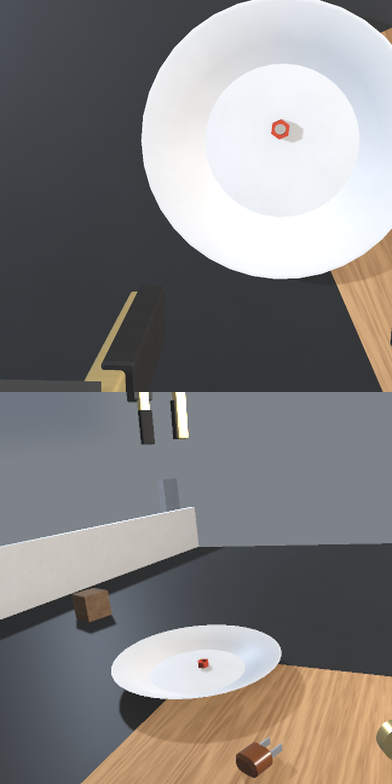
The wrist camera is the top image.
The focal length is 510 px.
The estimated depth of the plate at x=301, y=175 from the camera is 0.385 m.
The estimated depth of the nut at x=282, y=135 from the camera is 0.373 m.
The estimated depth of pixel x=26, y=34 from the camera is 0.398 m.
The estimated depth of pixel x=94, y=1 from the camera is 0.384 m.
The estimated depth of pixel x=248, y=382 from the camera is 0.442 m.
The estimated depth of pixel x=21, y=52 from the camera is 0.402 m.
